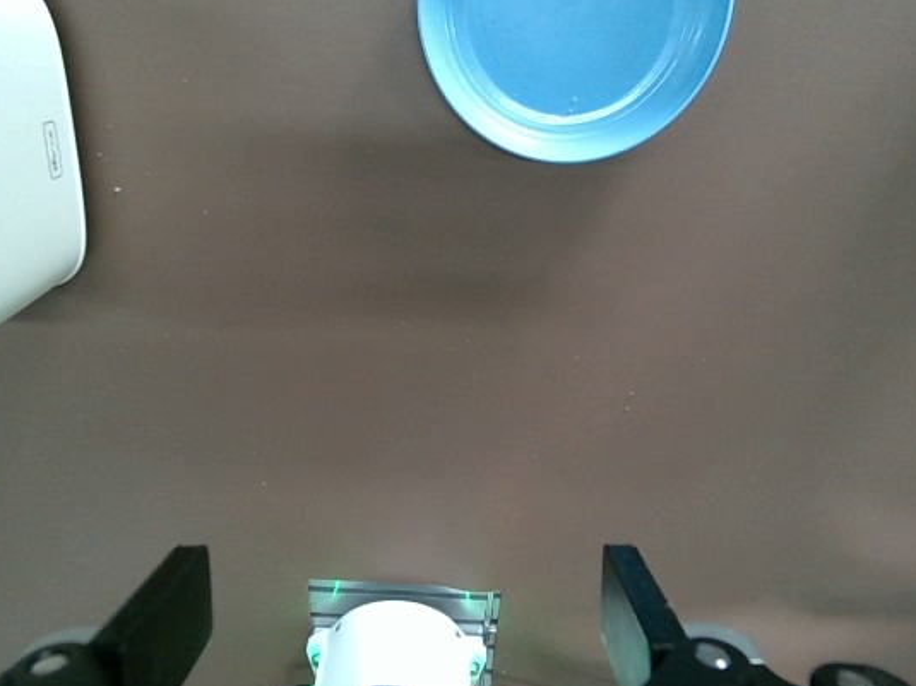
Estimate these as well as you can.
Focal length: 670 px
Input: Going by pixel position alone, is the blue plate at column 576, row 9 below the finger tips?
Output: No.
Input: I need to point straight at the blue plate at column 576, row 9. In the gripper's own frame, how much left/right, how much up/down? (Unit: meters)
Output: Aligning the claw with the blue plate at column 576, row 9 in the gripper's frame takes 0.091 m right and 0.234 m up.
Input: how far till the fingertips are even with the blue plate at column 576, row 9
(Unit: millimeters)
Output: Along where the gripper points, the separation between its tips and the blue plate at column 576, row 9 is 291 mm.
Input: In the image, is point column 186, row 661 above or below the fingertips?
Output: In the image, point column 186, row 661 is below the fingertips.
